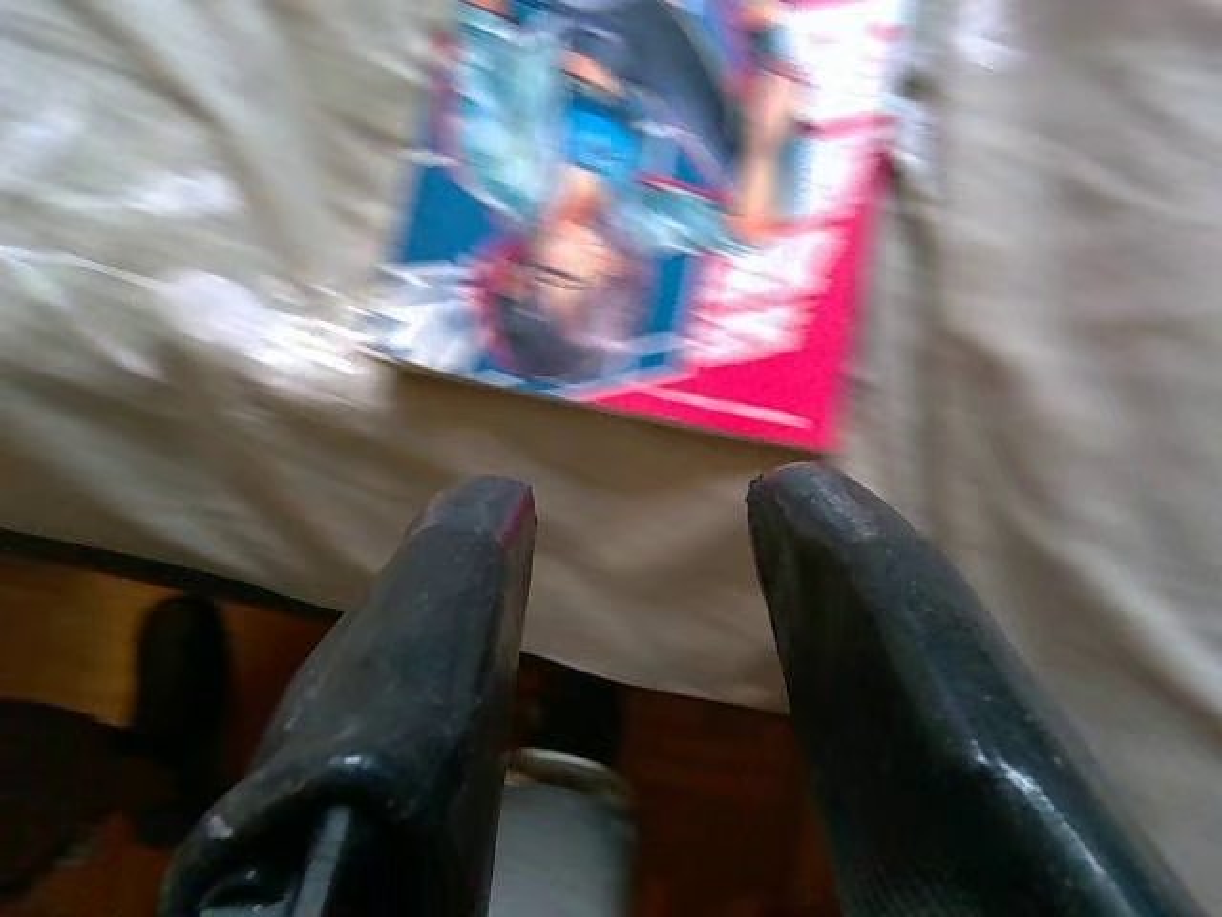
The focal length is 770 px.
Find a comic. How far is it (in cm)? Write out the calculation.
Location: (646, 176)
Opposite edges: (415, 137), (870, 228)
Apparent size = sqrt((870 - 415)**2 + (228 - 137)**2) = 464 px
Real size ~ 14.4 cm
Distance = focal length * real size / apparent size = 770 * 14.4 / 464 = 23.9 cm
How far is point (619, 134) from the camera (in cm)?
23.7
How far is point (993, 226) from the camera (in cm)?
20.2
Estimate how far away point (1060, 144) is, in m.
0.189
